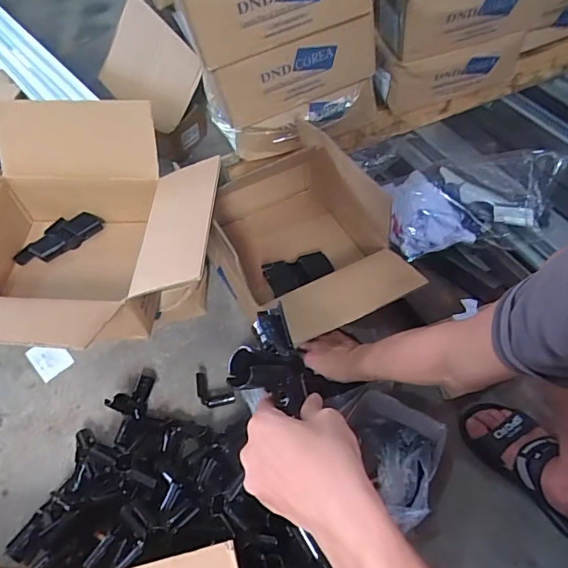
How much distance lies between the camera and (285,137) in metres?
0.992

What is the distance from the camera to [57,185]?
89.5 centimetres

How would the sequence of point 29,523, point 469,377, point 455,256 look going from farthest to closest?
point 455,256
point 29,523
point 469,377

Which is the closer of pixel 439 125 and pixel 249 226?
pixel 249 226

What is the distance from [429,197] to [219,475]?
0.657m

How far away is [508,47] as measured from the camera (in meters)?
1.031

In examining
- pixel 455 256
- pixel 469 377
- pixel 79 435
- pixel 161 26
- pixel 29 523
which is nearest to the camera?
pixel 469 377

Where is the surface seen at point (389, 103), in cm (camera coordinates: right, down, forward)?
(23.5, -40.4, 105.5)

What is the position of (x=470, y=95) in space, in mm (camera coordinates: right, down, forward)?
(458, -463, 1156)

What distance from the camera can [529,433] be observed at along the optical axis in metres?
0.776

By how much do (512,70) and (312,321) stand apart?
0.868 m

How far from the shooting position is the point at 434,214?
0.937 m

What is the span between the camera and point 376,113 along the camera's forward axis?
1.065 m

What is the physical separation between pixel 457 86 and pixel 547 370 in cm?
85.8

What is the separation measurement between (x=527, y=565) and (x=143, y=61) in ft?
4.614

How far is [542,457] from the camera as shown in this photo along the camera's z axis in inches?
28.27

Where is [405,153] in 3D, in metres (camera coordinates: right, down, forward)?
(0.280, -0.299, 1.082)

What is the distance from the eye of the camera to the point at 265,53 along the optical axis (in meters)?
0.825

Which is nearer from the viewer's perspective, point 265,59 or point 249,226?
point 265,59

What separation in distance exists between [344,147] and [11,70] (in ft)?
2.965

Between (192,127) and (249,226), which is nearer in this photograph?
(249,226)

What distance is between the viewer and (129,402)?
33.39 inches

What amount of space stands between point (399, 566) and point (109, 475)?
59.7 centimetres
